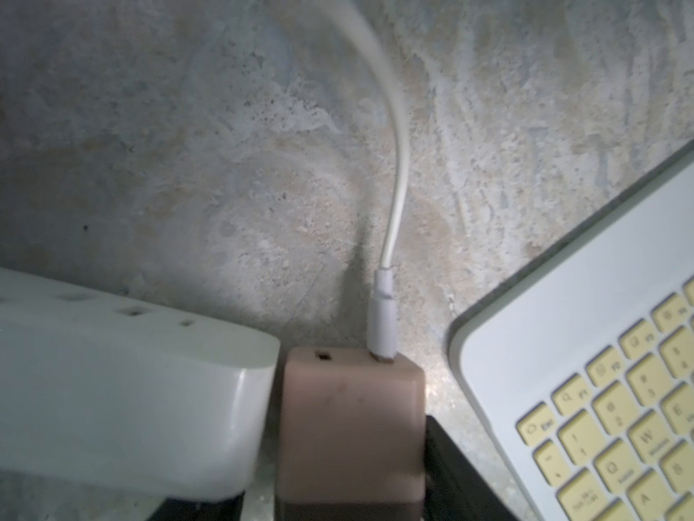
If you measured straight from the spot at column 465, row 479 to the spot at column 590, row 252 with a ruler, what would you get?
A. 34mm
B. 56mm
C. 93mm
C
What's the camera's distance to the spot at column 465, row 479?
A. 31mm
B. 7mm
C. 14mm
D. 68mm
D
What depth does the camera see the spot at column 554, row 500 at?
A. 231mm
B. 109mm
B
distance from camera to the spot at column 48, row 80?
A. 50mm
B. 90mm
B
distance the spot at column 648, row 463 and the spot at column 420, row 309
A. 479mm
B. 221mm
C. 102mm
C
